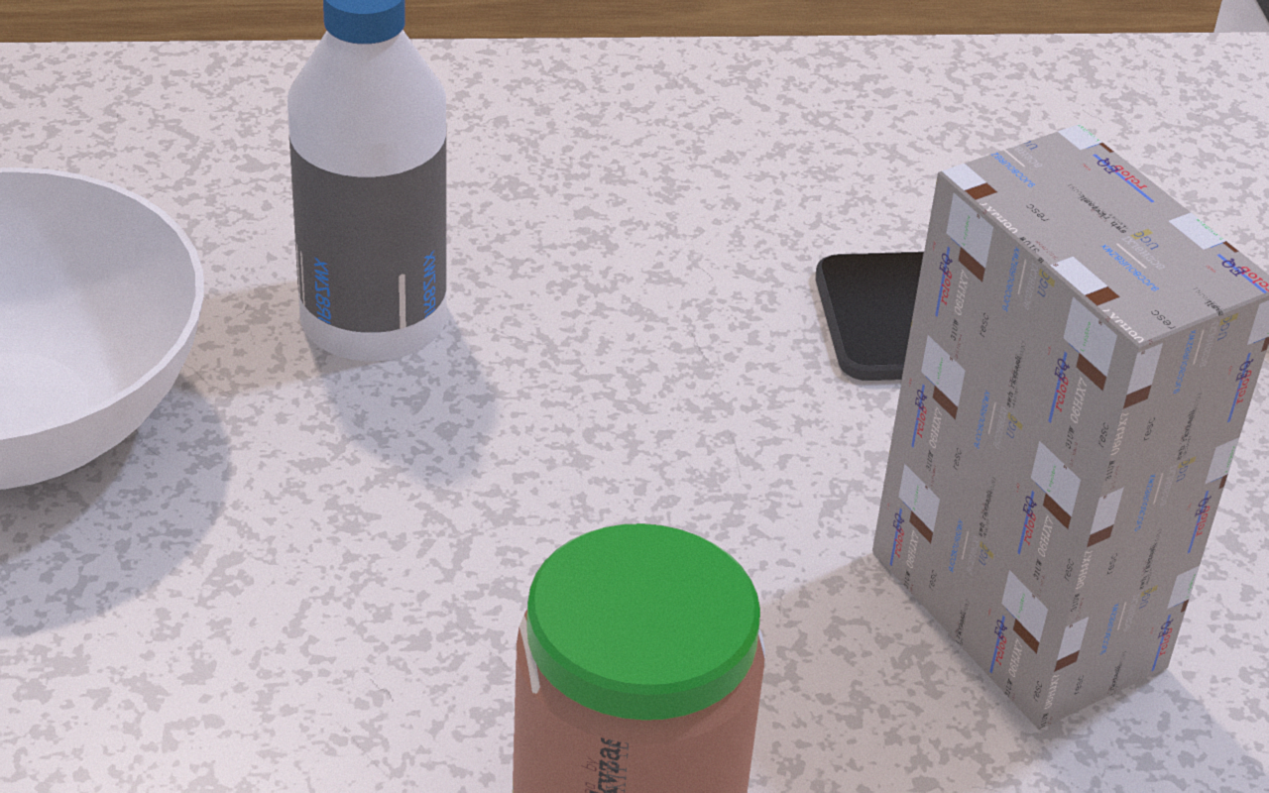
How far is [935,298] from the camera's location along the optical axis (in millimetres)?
758

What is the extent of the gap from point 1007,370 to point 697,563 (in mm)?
130

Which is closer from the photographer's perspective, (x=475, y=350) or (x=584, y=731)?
(x=584, y=731)

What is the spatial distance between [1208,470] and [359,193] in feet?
1.082

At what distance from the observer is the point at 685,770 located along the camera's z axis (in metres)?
0.663

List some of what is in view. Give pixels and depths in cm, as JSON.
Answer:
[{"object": "bottle", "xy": [369, 186], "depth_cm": 85.8}]

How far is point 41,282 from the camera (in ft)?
2.988

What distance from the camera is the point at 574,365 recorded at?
0.920 m

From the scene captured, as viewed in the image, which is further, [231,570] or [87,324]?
[87,324]

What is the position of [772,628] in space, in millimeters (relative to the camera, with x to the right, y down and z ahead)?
(50, 84, 817)

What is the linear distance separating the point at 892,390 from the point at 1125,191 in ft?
0.678

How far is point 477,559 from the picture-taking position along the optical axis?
0.836 metres

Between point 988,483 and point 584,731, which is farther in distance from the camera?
point 988,483

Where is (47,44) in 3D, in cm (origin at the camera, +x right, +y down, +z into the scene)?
(-27.7, -16.6, 107.3)

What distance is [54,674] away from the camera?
0.784 meters

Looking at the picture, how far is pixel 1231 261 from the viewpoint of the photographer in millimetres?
705

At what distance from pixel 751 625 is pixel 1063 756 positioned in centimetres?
17.4

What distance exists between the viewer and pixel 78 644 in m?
0.794
